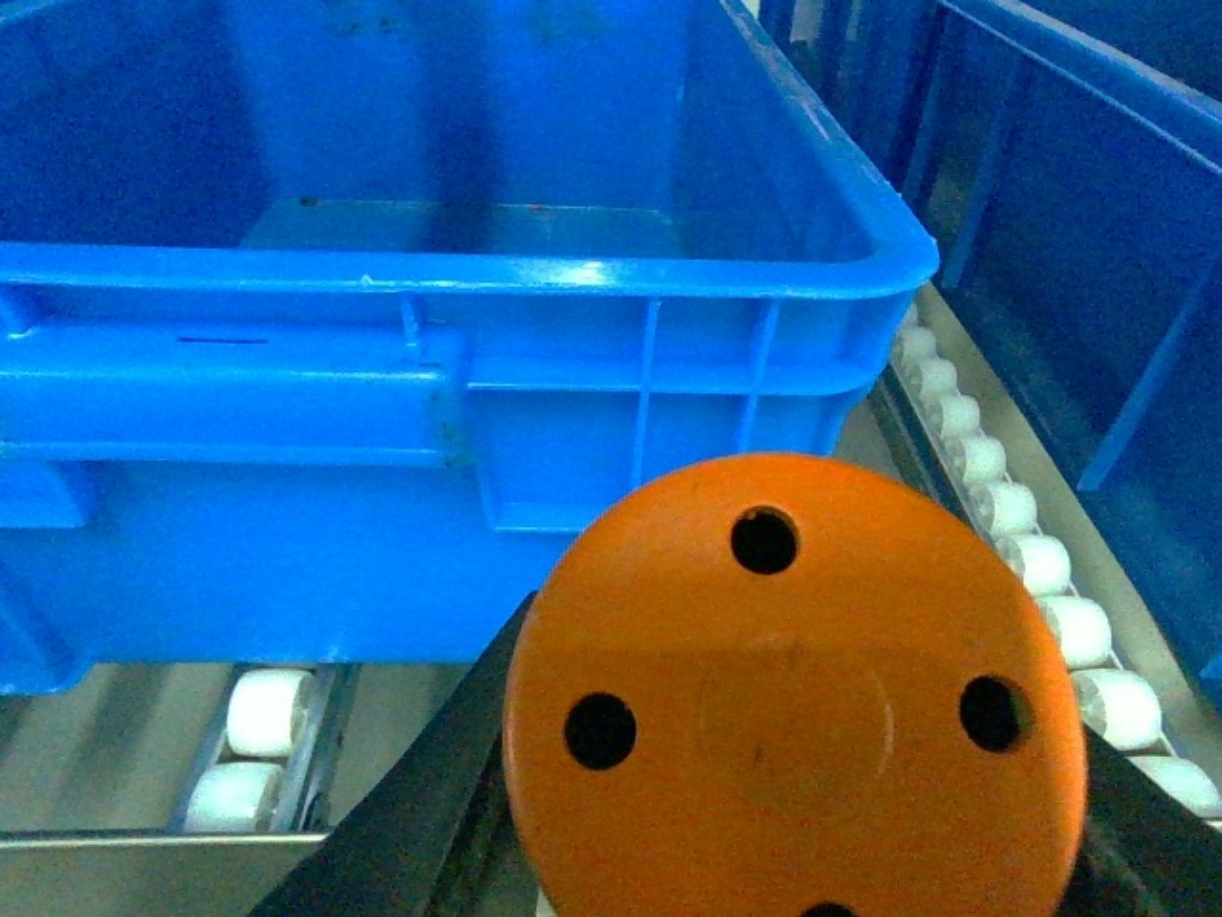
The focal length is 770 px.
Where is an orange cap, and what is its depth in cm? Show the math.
Pixel: (791, 667)
Edge pixels: (506, 685), (1072, 685)
Size in pixels = 1072 - 506 = 566 px
Physical size ≈ 4.8 cm
Distance = focal length × physical size / size in pixels = 770 × 4.8 / 566 = 6.5 cm
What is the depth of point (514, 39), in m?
0.495
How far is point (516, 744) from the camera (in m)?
0.065
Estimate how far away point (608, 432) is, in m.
0.174
